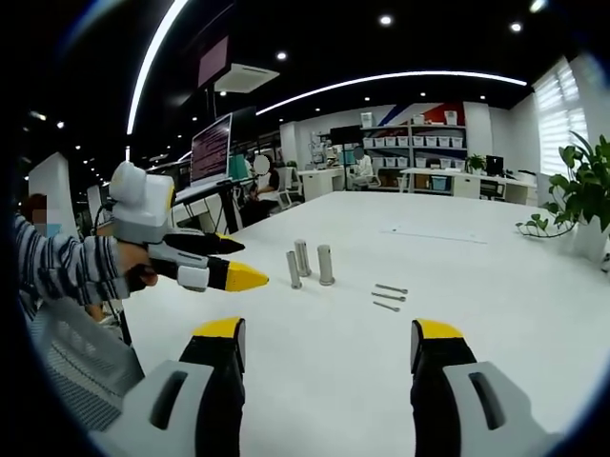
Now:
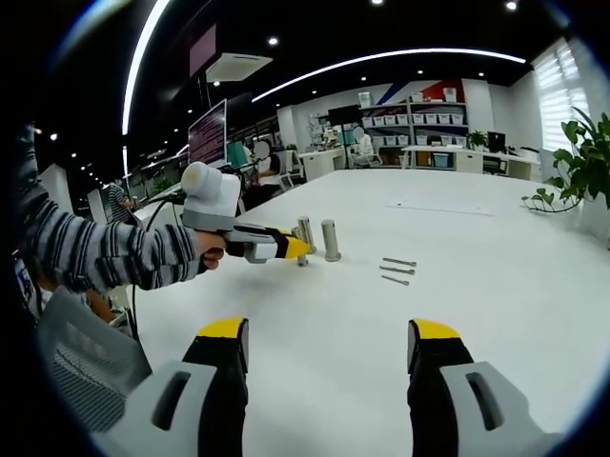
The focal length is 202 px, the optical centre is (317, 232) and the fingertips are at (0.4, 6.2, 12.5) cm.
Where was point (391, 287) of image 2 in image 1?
[382, 314]
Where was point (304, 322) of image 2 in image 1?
[297, 342]
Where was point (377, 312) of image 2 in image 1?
[368, 337]
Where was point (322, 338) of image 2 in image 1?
[315, 359]
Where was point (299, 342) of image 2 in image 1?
[293, 360]
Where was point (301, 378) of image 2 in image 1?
[295, 393]
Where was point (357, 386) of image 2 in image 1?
[349, 403]
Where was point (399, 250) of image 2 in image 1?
[392, 277]
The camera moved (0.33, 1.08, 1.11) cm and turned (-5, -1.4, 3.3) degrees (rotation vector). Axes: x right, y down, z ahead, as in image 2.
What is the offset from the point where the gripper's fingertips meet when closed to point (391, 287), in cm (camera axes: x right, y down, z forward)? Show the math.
Same point in image 1: (382, 314)
Lens distortion: small
With the camera's turn undone = (382, 314) rotated by (5, 1.4, -3.3) degrees = (389, 291)
Disparity in y = 291 - 287 = 4 px, too small to triangulate
Depth by eye ≈ 23.8 cm
Right of the camera ≈ 9.3 cm
Down from the camera ≈ 7.0 cm
From the fingertips = (right, down, depth) - fingertips = (9.3, 7.0, 23.8) - (0.4, 6.2, 12.5) = (8.9, 0.8, 11.3) cm
If I closed now, would that point be between the fingertips? no
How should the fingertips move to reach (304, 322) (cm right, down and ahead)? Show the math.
Same point in image 1: (297, 342)
Lens distortion: too large to triangulate
Depth by eye ≈ 21.2 cm
Right of the camera ≈ -1.5 cm
Down from the camera ≈ 10.1 cm
From the fingertips = (right, down, depth) - fingertips = (-1.5, 10.1, 21.2) - (0.4, 6.2, 12.5) = (-1.9, 3.9, 8.7) cm
If I closed now, would that point be between the fingertips? no
